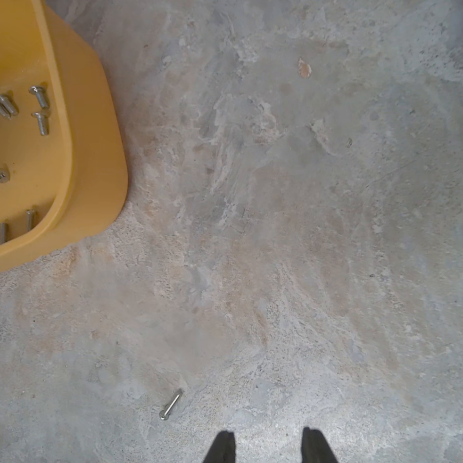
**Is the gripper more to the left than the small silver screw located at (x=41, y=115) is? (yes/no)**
No.

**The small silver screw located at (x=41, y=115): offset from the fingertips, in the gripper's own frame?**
Left by 7.4 inches, up by 2.9 inches, forward by 8.6 inches.

